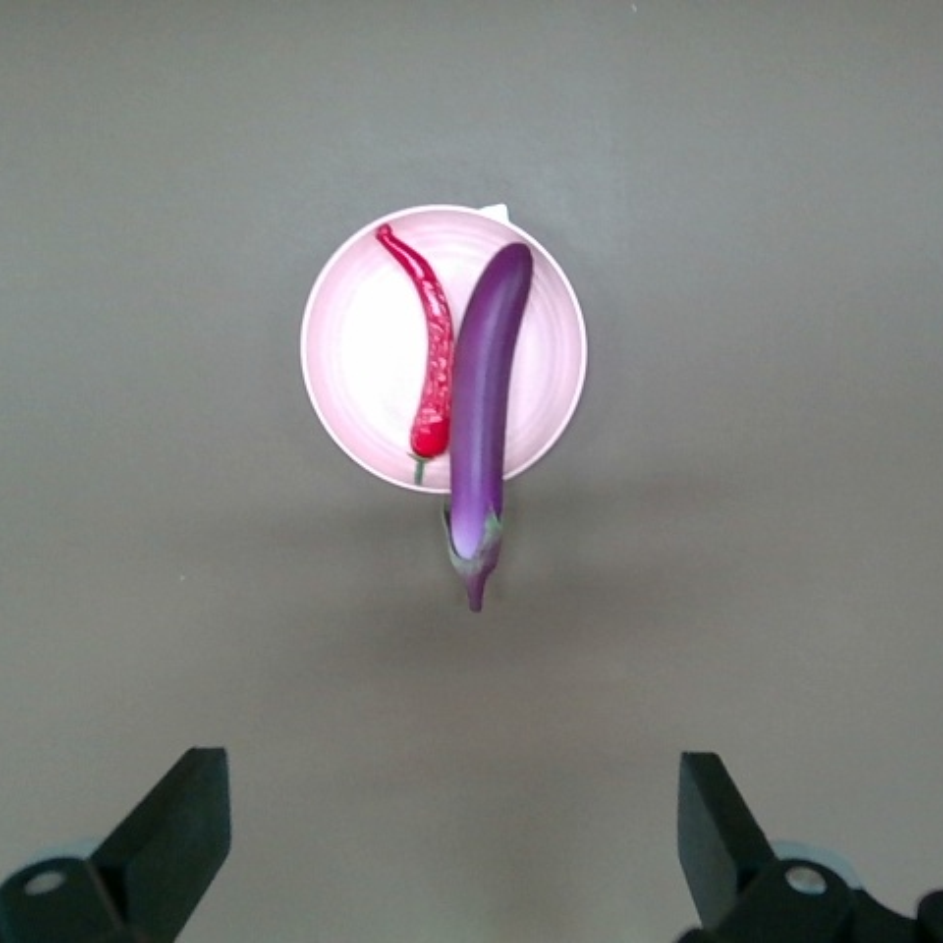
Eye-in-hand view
Q: Which gripper-frame move puts the fingers right at the purple eggplant seen at (501,293)?
A: Right by 0.3 inches, then up by 6.1 inches, then forward by 13.8 inches.
Q: How much do the fingers need to go left or right to get in line with the pink plate seen at (366,342)?
A: Left by 3.5 inches.
Q: Compute the x-y correction (tool frame, no approach) needed to point the gripper at the red chili pepper seen at (431,427).
A: Left by 1.7 inches, then up by 2.6 inches.
Q: Going 12 inches along the direction the fingers point: short of the pink plate seen at (366,342) still? Answer yes or no.
A: Yes.
Q: With 20 inches more along my pointing direction, would I still be short of the red chili pepper seen at (431,427)? Answer yes or no.
A: No.
Q: Seen from my wrist camera, is the pink plate seen at (366,342) above or below my line, and how far?
A: Up by 5.0 inches.
